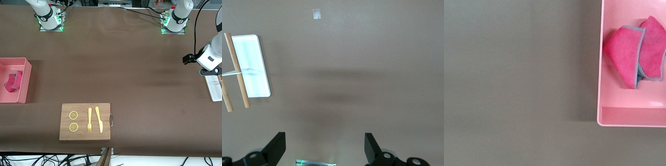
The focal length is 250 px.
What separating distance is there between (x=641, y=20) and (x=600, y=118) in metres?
0.25

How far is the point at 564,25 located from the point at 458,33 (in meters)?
0.26

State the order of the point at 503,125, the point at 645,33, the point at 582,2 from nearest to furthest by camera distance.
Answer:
the point at 645,33
the point at 582,2
the point at 503,125

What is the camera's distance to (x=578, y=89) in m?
0.63

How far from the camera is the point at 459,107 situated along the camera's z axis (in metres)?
0.67

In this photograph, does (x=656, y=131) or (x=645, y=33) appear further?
(x=656, y=131)

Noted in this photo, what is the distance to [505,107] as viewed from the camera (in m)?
0.66

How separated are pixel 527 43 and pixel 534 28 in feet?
0.13

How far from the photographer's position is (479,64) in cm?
63.9

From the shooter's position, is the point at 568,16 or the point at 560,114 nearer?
the point at 568,16

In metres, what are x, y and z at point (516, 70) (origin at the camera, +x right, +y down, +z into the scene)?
(-0.093, -0.030, 0.632)

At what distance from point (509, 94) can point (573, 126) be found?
185mm

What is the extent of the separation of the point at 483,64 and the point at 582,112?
278mm

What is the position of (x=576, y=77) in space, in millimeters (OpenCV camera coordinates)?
(54, -13, 620)

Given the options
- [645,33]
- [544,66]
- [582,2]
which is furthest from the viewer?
[544,66]

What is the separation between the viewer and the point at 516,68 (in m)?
0.63

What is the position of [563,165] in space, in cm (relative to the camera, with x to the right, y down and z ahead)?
(2.3, 23.6, 68.5)

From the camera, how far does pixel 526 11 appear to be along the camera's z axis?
0.59m

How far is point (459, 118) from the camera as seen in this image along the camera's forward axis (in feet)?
2.24

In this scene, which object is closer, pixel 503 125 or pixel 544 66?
pixel 544 66

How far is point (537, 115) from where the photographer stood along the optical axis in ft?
2.15

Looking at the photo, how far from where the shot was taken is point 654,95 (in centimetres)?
60.9

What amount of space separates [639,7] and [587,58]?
6.52 inches
